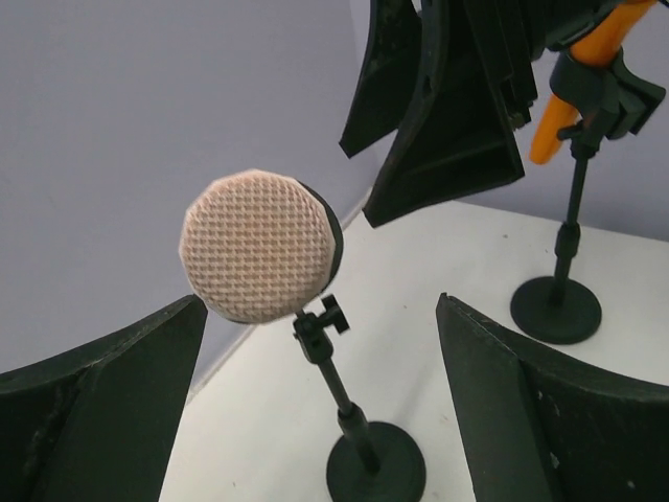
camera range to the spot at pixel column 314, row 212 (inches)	5.1
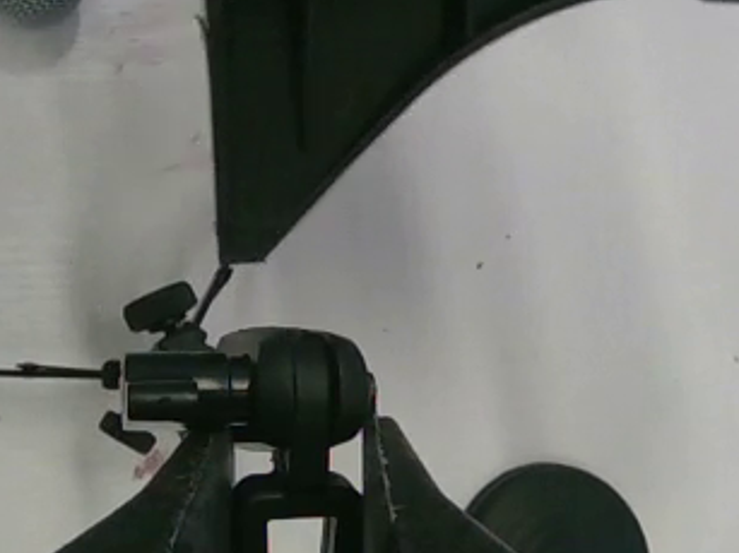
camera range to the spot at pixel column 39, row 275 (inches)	16.4
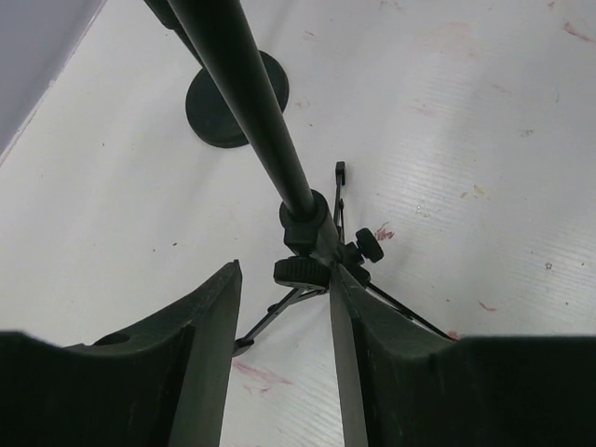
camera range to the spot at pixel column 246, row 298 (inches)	12.3
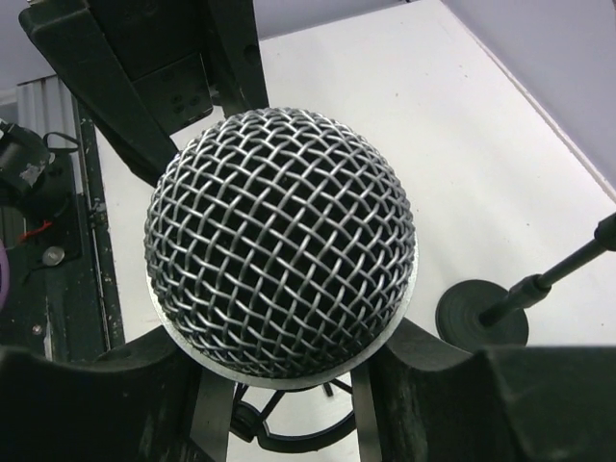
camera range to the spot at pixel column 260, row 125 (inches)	3.4
